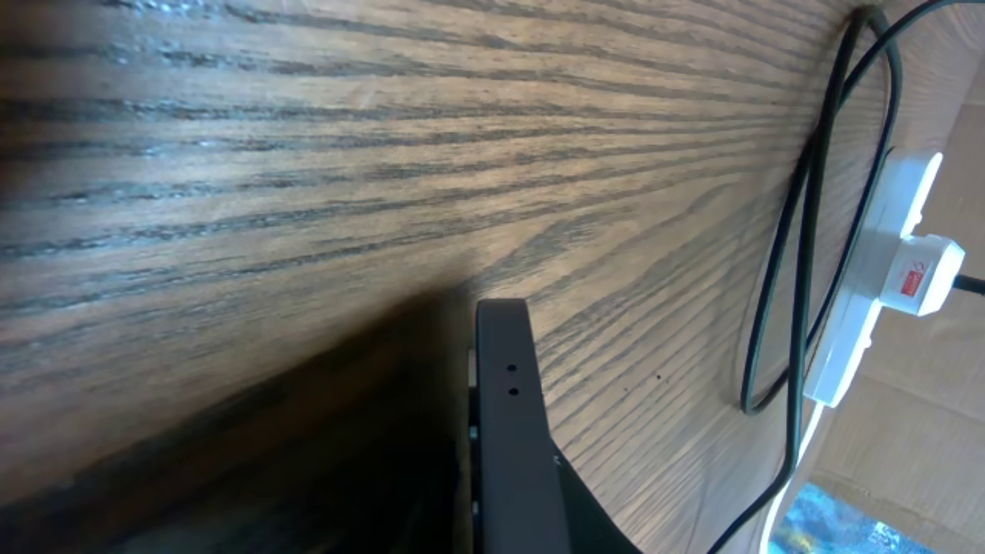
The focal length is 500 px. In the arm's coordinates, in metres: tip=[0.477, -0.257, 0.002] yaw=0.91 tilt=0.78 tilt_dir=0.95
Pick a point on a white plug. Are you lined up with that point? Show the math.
White plug: pixel (922, 274)
Spot straight below the gripper: (463, 435)
Offset right in the image: about 0.369 m
Offset up in the image: about -0.063 m (measured in the arm's xy plane; from this camera angle, the point appears above the landing spot)
Image right, in the arm's axes = (cos(yaw), sin(yaw)) = (cos(0.91), sin(0.91)) = (0.614, 0.790)
Image up, in the arm's axes = (-sin(yaw), cos(yaw)) = (-0.790, 0.614)
Move = offset right * image right + offset up * image up = 0.369 * (0.614, 0.790) + (-0.063) * (-0.790, 0.614) = (0.276, 0.253) m
New position = tip + move = (0.477, -0.257) + (0.276, 0.253) = (0.753, -0.004) m
Length of the move = sqrt(0.276^2 + 0.253^2) = 0.374 m
Lined up (within 0.02 m)? 0.374 >= 0.02, so no
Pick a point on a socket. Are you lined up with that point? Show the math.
Socket: pixel (862, 314)
Spot straight below the gripper: (463, 435)
Offset right in the image: about 0.379 m
Offset up in the image: about -0.107 m (measured in the arm's xy plane; from this camera angle, the point appears above the landing spot)
Image right, in the arm's axes = (cos(yaw), sin(yaw)) = (cos(0.91), sin(0.91)) = (0.614, 0.790)
Image up, in the arm's axes = (-sin(yaw), cos(yaw)) = (-0.790, 0.614)
Move = offset right * image right + offset up * image up = 0.379 * (0.614, 0.790) + (-0.107) * (-0.790, 0.614) = (0.317, 0.234) m
New position = tip + move = (0.477, -0.257) + (0.317, 0.234) = (0.794, -0.023) m
Length of the move = sqrt(0.317^2 + 0.234^2) = 0.394 m
Lined up (within 0.02 m)? 0.394 >= 0.02, so no
